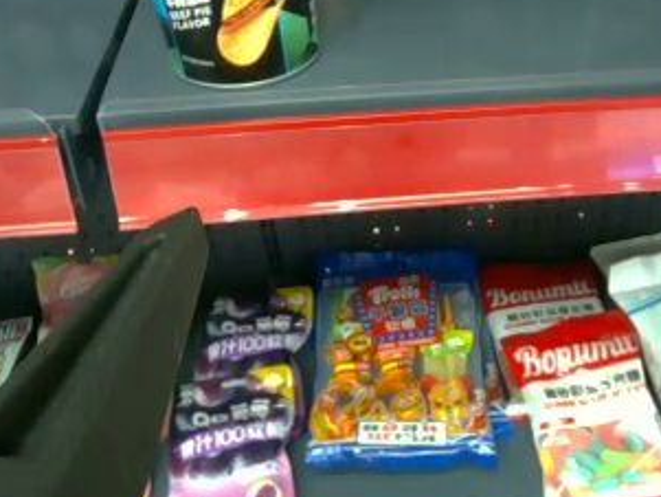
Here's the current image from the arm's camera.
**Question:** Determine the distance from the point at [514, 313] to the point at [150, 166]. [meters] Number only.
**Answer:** 0.486

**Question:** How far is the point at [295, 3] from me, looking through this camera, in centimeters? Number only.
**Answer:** 30.0

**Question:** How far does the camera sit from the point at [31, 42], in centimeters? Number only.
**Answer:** 36.0

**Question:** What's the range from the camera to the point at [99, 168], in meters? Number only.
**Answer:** 0.317

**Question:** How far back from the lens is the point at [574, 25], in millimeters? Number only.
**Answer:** 324

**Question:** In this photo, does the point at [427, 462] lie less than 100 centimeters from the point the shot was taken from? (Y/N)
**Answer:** Y

